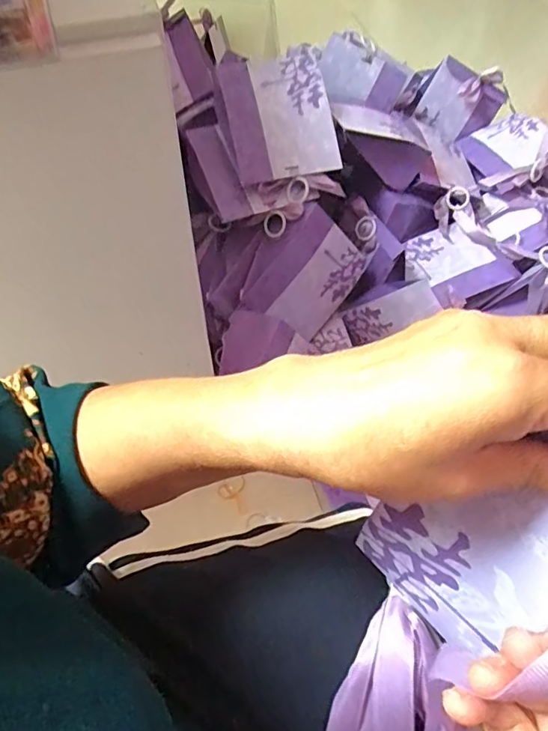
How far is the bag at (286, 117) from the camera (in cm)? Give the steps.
Opposite edges: (263, 59), (289, 178)
Actual size ≈ 15.0 cm
Size in the image = √((289 − 263)² + (178 − 59)²) = 122 px
Focal length ≈ 520 px
Depth = focal length × actual size ÷ size in the image = 520 × 15.0 ÷ 122 = 63.9 cm
